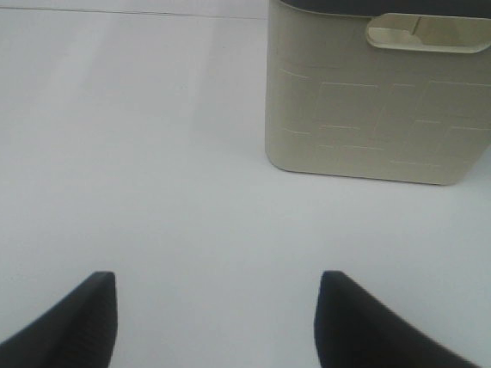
Is the beige bin near (370,112) positioned less than 21cm from the arm's fingertips? (Y/N)
N
